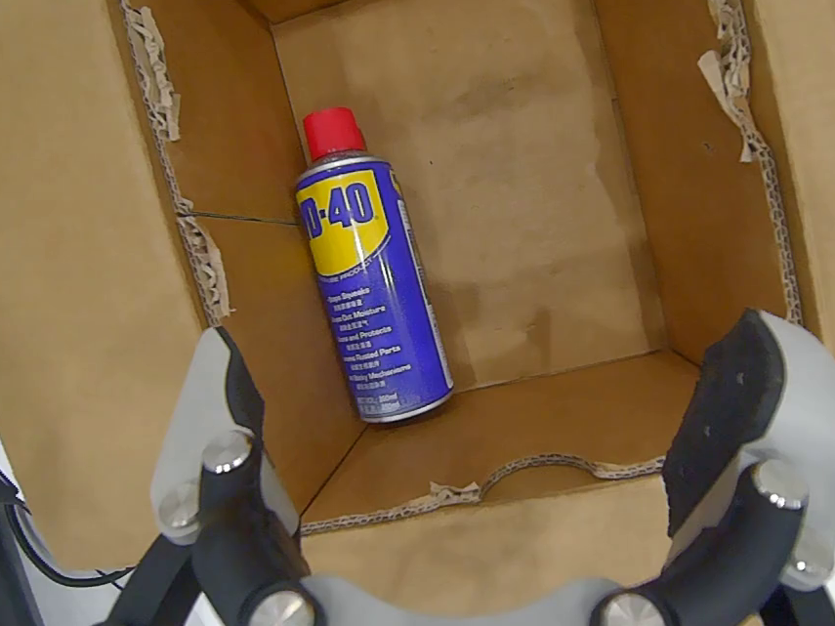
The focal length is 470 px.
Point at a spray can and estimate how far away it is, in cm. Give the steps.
Position in the image: (373, 286)
Edge pixels: (324, 109), (409, 419)
Apparent span = √((409 − 324)² + (419 − 109)²) = 321 px
Actual span ≈ 19.3 cm
Distance = focal length × actual span ÷ apparent span = 470 × 19.3 ÷ 321 = 28.3 cm
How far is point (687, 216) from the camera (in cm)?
24.6
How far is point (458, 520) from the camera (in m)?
0.191
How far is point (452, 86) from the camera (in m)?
0.314
